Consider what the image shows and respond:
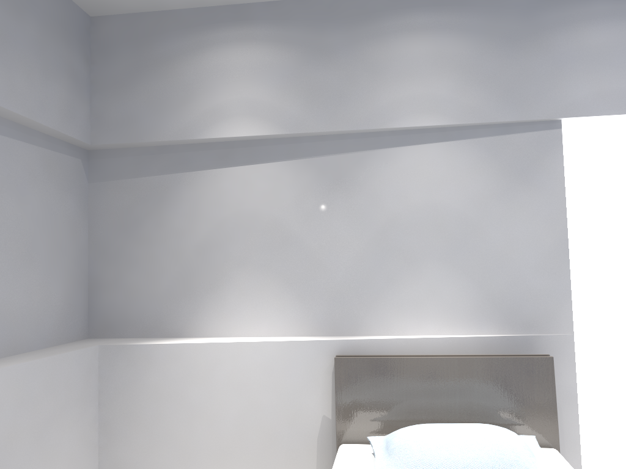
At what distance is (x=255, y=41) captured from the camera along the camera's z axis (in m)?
2.99

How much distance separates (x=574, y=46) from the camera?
279cm

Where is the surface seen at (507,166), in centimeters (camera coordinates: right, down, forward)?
(102, -36, 283)

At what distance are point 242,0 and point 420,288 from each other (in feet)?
6.05

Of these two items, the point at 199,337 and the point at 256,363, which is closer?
the point at 256,363

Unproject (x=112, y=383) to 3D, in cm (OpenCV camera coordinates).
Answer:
(-103, 77, 279)

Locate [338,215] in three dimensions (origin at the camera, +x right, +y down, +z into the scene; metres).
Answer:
(0.14, -0.10, 2.95)

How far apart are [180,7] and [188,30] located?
14 centimetres

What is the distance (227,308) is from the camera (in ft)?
9.86

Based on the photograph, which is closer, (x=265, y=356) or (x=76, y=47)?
(x=265, y=356)

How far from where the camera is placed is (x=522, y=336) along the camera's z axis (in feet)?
8.98

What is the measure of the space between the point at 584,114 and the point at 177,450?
269 cm

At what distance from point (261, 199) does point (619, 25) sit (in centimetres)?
206

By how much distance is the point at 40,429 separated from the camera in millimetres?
2368

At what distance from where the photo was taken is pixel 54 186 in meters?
2.86

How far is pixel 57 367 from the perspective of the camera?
249cm

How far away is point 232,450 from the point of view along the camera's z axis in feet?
9.02

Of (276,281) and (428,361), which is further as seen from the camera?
(276,281)

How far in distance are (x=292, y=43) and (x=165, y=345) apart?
69.2 inches

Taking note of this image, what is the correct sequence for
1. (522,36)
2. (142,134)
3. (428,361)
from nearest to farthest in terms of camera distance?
(428,361)
(522,36)
(142,134)

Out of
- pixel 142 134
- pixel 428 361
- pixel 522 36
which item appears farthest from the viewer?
pixel 142 134

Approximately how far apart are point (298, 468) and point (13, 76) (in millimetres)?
2296

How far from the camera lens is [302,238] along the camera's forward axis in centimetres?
297
